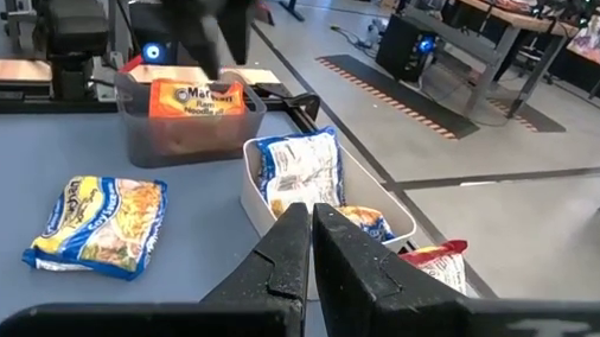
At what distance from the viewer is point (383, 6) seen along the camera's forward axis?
206.77 inches

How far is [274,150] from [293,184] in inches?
1.88

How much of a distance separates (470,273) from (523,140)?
1.817 m

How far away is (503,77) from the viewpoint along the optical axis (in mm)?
3503

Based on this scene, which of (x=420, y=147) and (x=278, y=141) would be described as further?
(x=420, y=147)

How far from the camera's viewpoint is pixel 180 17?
0.292 meters

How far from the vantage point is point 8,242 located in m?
0.366

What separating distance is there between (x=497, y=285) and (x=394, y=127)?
131.2 centimetres

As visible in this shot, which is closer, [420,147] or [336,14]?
[420,147]

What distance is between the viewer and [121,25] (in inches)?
58.93

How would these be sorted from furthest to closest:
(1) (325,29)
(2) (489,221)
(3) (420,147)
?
(1) (325,29) → (3) (420,147) → (2) (489,221)

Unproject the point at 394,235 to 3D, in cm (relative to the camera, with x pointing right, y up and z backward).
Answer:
(10.3, -7.4, -43.5)

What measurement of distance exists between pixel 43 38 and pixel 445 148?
100.23 inches

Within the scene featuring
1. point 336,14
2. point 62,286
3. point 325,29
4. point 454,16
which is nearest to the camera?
point 62,286

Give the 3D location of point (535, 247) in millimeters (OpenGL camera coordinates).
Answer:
(1193, -399, -2023)

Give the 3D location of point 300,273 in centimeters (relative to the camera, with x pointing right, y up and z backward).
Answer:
(0.0, -1.8, -6.8)

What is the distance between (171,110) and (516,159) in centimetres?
286.2

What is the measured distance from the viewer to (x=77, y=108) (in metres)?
0.560

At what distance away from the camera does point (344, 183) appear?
0.511m

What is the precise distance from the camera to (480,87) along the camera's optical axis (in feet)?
10.204

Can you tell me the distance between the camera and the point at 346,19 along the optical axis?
15.731 ft

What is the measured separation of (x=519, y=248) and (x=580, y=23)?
2.047 m

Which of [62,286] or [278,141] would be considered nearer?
[62,286]
